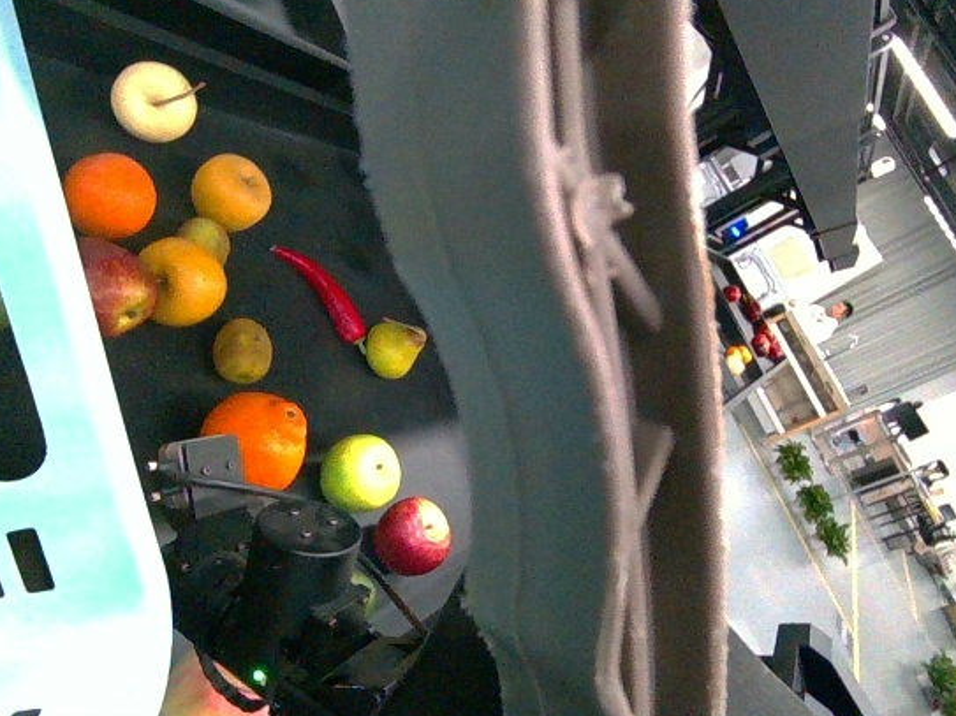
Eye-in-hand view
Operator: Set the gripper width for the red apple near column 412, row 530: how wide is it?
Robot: about 3.2 inches
